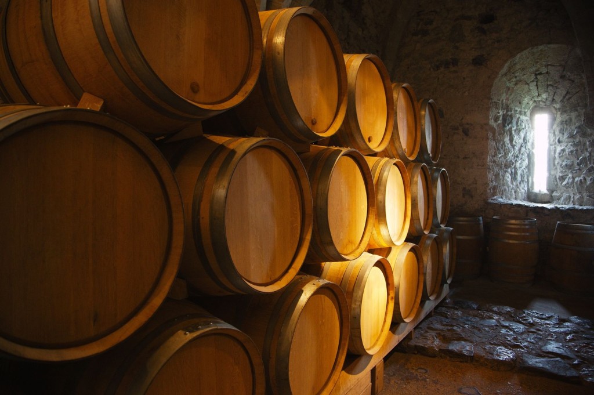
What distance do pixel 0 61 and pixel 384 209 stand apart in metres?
2.20

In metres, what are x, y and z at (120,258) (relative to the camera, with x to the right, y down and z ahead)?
(-0.50, 0.17, 1.05)

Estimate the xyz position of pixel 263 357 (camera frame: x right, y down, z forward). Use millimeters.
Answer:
(-145, 685, 1601)

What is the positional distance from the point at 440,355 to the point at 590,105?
193 inches

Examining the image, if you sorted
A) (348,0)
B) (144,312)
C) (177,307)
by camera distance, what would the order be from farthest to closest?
(348,0) → (177,307) → (144,312)

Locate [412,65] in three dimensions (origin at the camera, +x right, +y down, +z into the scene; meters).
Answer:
(1.95, -2.22, 6.30)

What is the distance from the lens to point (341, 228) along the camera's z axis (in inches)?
84.0

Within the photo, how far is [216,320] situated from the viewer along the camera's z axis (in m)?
1.30

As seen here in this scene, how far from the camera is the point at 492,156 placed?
20.1 ft

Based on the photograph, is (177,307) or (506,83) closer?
(177,307)

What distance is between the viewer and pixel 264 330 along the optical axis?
5.33ft

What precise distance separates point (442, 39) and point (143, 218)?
6.34 meters

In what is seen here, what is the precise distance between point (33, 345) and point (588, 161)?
7.69 meters

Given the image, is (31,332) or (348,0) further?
(348,0)

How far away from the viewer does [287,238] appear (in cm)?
169

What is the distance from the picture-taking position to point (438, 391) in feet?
9.36

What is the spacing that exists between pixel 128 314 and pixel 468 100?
6.24 metres

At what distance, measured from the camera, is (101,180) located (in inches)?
39.7

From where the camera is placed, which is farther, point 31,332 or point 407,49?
point 407,49

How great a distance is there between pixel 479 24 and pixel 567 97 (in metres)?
2.09

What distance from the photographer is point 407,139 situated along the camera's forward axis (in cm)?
344

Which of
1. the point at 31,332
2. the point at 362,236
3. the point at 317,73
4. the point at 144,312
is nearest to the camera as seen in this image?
the point at 31,332

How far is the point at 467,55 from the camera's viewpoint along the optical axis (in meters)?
6.02
